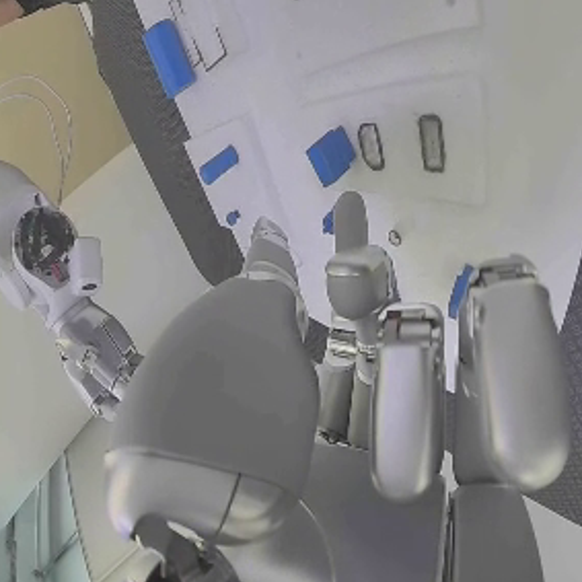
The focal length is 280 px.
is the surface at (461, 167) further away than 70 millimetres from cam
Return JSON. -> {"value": true}
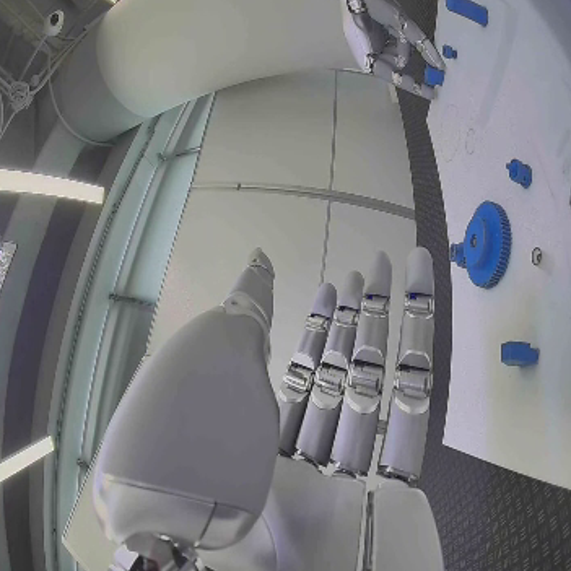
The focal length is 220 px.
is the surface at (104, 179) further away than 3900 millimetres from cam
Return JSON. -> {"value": false}
